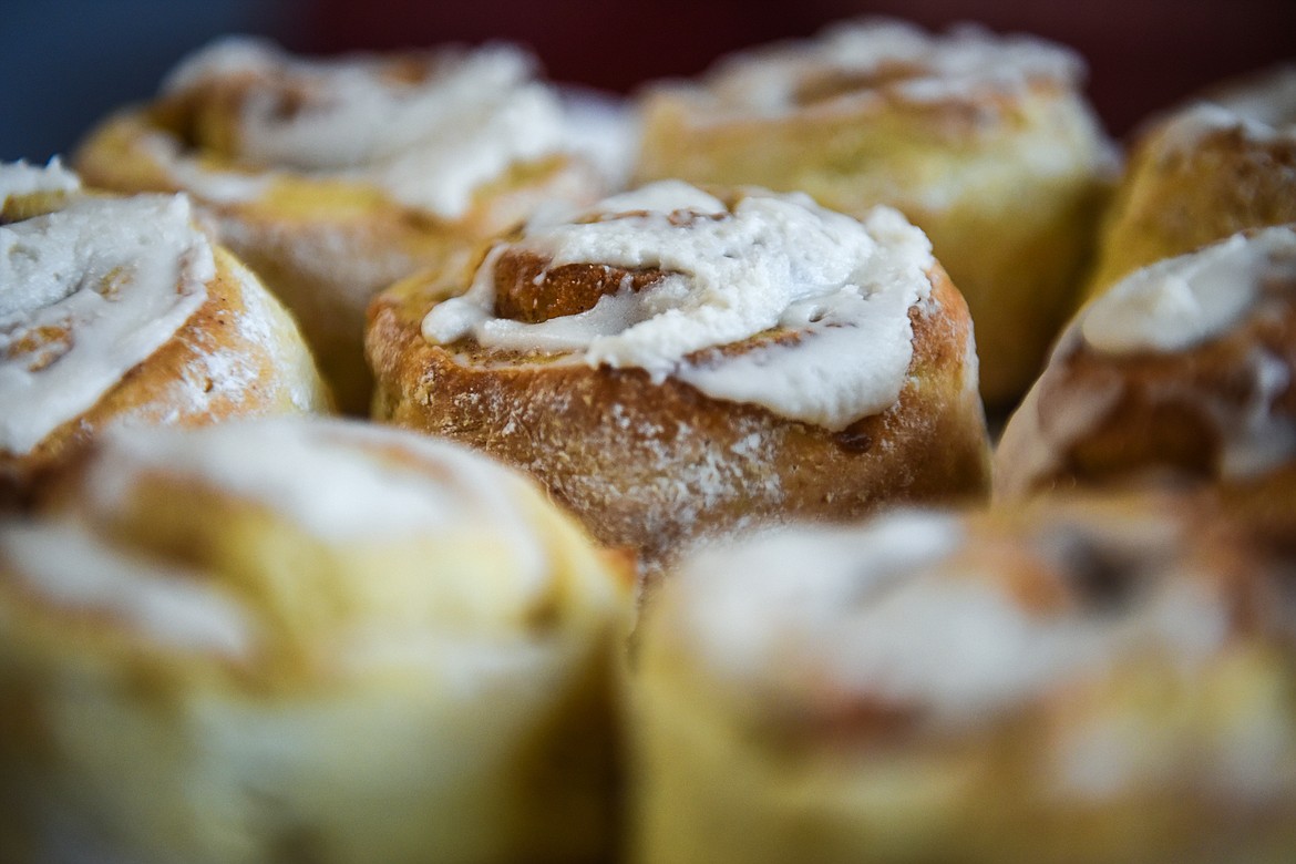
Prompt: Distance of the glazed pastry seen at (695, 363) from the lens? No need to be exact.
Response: 22cm

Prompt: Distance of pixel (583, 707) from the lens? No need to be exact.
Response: 17cm

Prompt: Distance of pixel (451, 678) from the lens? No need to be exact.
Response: 17cm

